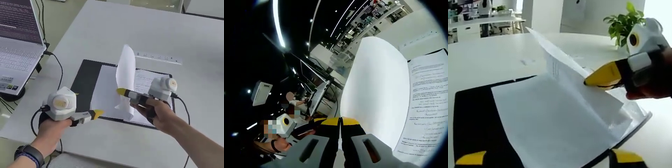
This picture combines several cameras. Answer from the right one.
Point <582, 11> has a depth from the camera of 299.3 centimetres.
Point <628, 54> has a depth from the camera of 83.9 centimetres.
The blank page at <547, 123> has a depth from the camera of 27.1 centimetres.
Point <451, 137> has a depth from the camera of 19.1 centimetres.
